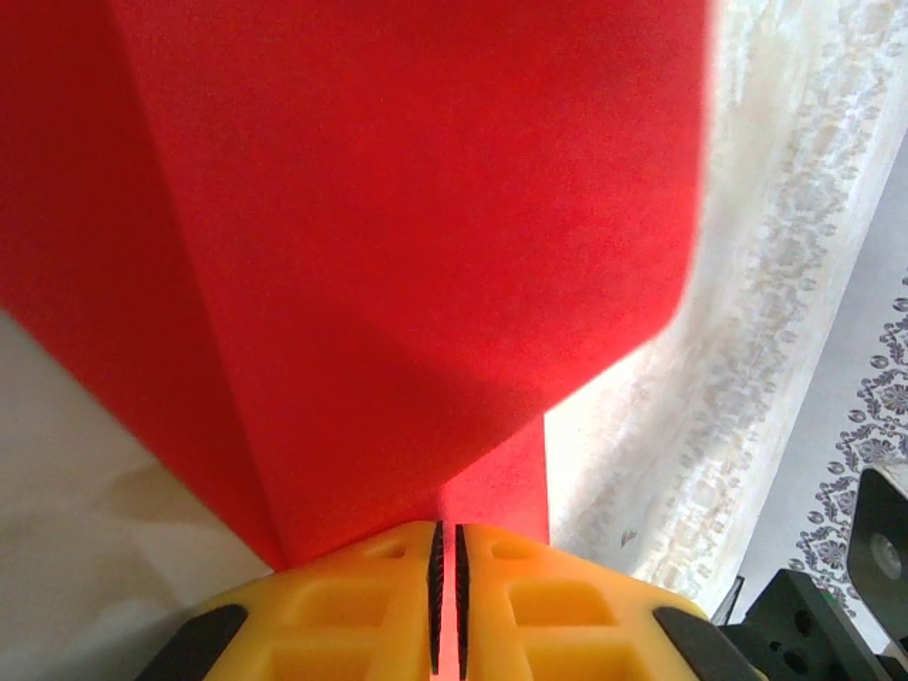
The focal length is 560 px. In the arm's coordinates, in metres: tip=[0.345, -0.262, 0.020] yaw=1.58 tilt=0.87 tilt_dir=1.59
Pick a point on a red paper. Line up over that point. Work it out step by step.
Red paper: pixel (396, 254)
Where the gripper would land: (428, 535)
Offset right in the image ≈ -0.006 m
Offset up in the image ≈ 0.052 m
Image right, in the arm's axes = (cos(yaw), sin(yaw)) = (cos(1.58), sin(1.58)) = (-0.009, 1.000)
Image up, in the arm's axes = (-sin(yaw), cos(yaw)) = (-1.000, -0.009)
Move = offset right × image right + offset up × image up = -0.006 × (-0.009, 1.000) + 0.052 × (-1.000, -0.009) = (-0.052, -0.006) m
New position = tip + move = (0.345, -0.262) + (-0.052, -0.006) = (0.293, -0.268) m
Length of the move = √((-0.052)² + (-0.006)²) = 0.052 m
Lined up already (within 0.02 m)? 0.052 ≥ 0.02, so no
